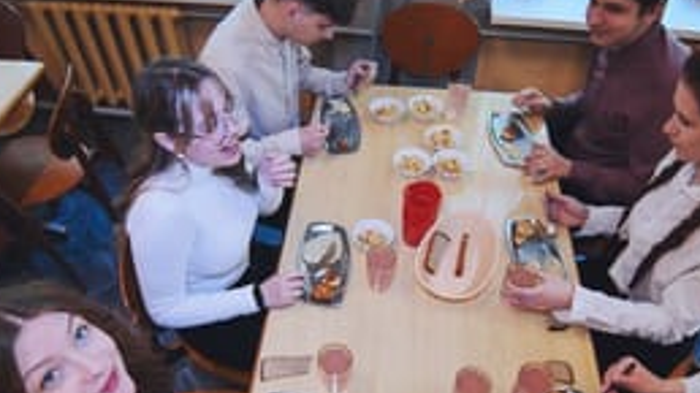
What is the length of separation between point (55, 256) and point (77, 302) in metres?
1.49

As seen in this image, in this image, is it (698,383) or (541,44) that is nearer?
(698,383)

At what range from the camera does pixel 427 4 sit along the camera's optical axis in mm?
2953

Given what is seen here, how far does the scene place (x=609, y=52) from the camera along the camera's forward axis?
221 cm

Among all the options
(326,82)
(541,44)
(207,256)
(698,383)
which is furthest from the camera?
(541,44)

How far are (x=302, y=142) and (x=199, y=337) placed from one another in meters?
0.81

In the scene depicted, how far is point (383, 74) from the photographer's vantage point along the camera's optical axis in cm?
364

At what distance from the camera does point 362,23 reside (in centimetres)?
329

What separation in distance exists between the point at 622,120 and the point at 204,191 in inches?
62.6

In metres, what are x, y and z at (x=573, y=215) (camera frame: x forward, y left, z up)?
(1.85, -0.76, -0.08)

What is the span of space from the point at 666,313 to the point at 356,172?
1.11 metres

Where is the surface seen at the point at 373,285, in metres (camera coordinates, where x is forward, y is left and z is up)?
(1.61, -0.07, -0.28)

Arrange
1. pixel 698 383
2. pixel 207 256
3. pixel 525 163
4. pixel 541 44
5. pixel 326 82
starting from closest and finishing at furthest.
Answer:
pixel 698 383, pixel 207 256, pixel 525 163, pixel 326 82, pixel 541 44

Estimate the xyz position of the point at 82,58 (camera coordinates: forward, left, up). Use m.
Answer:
(3.61, 1.64, 0.82)

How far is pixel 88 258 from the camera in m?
2.94

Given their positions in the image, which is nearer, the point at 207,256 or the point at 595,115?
the point at 207,256

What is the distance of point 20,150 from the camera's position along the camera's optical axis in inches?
111

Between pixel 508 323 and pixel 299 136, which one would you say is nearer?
pixel 508 323

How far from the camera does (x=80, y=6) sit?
10.9ft

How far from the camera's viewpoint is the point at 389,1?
3.21 metres

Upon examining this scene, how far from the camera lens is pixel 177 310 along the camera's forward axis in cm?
162

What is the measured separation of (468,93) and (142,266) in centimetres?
148

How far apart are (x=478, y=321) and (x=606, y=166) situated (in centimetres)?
112
